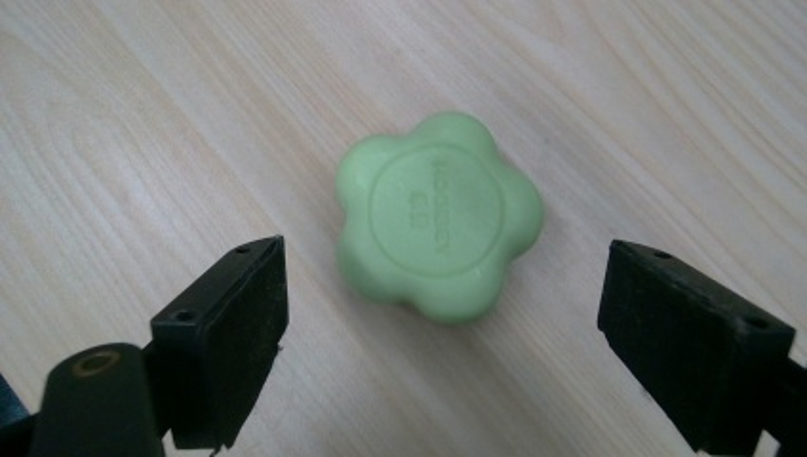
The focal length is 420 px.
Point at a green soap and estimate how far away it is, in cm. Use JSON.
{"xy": [444, 208], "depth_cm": 12.0}
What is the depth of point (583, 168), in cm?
15.6
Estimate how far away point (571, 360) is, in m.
0.152
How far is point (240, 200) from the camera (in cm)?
15.6
